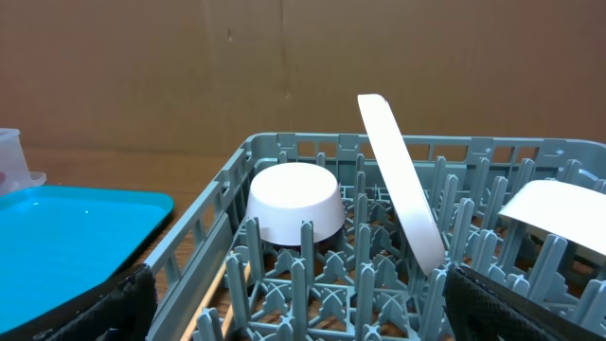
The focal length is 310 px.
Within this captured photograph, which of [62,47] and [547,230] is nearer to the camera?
[547,230]

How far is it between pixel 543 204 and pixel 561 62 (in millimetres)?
372

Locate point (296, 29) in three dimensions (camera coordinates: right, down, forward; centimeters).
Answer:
(-0.6, -24.7, 54.4)

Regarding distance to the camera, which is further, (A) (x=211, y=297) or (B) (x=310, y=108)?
(B) (x=310, y=108)

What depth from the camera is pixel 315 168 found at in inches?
14.81

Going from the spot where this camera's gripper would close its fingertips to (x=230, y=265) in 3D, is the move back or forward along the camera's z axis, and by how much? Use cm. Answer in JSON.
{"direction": "forward", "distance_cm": 14.6}

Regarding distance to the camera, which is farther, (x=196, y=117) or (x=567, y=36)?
(x=196, y=117)

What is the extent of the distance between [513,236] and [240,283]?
0.893 ft

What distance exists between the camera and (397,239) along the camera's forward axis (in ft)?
1.249

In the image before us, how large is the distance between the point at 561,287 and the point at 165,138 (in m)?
0.700

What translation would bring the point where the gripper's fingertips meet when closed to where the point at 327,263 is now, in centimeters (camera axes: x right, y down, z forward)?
(2.8, 6.5, 22.9)

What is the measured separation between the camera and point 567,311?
280 mm

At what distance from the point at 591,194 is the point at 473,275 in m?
0.266

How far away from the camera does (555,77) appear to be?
510 millimetres

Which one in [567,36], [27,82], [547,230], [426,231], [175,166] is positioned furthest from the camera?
[27,82]

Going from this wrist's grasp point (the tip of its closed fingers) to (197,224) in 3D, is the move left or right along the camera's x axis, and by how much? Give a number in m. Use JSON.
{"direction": "left", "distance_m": 0.100}

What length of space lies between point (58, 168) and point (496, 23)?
87.4cm

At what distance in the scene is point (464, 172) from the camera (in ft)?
1.478

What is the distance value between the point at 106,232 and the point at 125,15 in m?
0.420

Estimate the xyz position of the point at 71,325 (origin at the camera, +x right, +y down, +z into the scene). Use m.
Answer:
(-0.046, 0.031, 0.061)

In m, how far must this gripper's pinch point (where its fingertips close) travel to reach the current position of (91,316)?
0.054

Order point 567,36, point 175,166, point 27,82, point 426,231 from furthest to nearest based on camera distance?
point 27,82, point 175,166, point 567,36, point 426,231

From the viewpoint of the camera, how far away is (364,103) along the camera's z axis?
0.871ft

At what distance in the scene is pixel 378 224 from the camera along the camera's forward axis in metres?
0.415

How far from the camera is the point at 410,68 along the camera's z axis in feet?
1.772

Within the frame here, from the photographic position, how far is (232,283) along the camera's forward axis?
9.80 inches

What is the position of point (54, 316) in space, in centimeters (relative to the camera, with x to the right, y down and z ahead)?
(-5.0, 3.0, 6.1)
